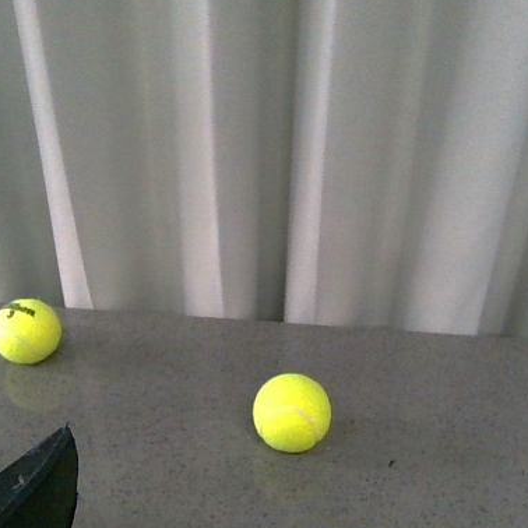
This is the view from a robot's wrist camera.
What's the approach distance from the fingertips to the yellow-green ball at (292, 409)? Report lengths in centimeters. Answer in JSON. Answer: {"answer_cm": 28.1}
